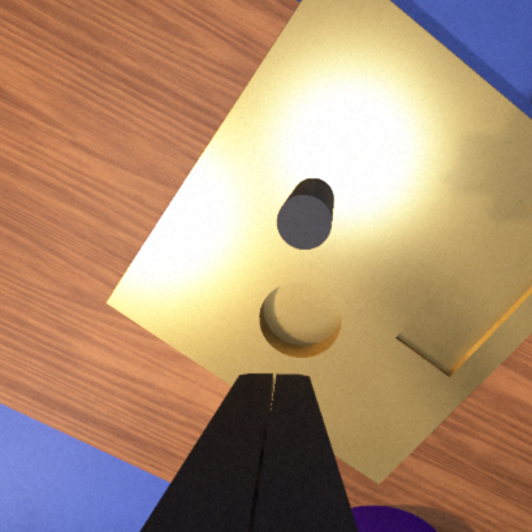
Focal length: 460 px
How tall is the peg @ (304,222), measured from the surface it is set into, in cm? 6
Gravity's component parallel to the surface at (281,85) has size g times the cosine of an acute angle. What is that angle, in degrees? 90
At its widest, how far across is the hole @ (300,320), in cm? 5
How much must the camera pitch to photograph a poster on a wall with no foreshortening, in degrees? 70
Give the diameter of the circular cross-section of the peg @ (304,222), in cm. 2
